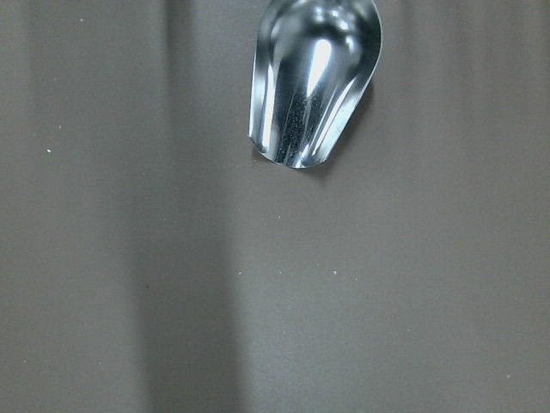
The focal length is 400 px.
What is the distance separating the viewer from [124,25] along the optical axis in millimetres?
347

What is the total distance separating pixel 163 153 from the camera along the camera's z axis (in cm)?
34.9

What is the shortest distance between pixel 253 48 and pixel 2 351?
35.1 centimetres

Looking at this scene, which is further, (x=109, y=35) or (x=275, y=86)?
(x=109, y=35)

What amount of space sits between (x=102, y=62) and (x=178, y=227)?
159 millimetres

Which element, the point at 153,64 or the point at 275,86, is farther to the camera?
the point at 153,64

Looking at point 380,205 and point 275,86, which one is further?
point 380,205

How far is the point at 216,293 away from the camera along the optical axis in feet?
1.150

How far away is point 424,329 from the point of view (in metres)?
0.347

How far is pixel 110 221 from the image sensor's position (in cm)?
35.1

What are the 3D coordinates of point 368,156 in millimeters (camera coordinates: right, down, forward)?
(80, -42, 344)

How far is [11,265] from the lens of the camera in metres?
0.354

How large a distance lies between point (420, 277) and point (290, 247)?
0.382 feet

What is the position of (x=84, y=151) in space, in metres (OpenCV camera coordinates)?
(-0.169, -0.048, 0.350)

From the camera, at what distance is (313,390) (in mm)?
350

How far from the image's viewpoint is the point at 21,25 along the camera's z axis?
0.349 metres

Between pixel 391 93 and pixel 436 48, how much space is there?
5.4cm

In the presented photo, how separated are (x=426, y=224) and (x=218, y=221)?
0.181 meters

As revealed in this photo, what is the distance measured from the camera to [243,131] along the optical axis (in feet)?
1.137

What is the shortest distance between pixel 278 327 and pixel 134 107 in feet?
0.755

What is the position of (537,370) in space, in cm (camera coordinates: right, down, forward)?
(22.8, 14.4, 34.5)
